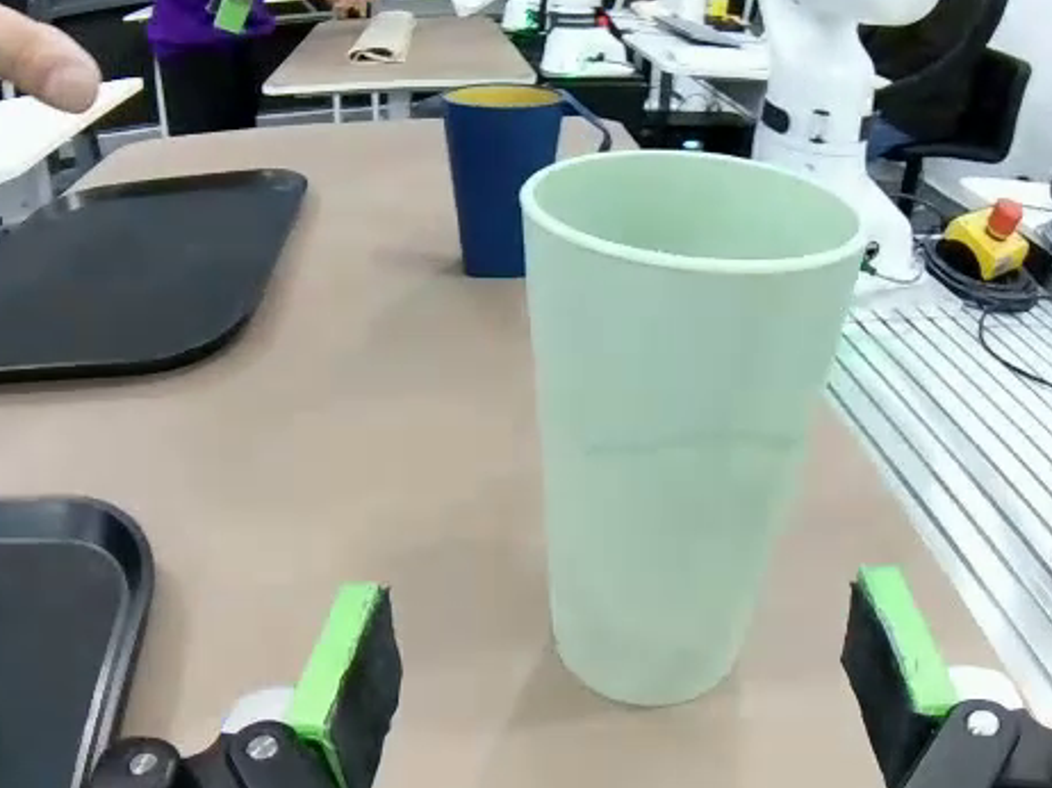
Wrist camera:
What's the tall pale-green tumbler's width (centimeters)? Answer in JSON. Answer: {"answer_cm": 6.9}
How far away from the viewer does the tall pale-green tumbler sit (centimeters)? Answer in JSON. Answer: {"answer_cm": 16.8}
How far off is the dark-blue mug from whoever took this picture (centimeters)? Answer in JSON. Answer: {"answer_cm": 47.3}
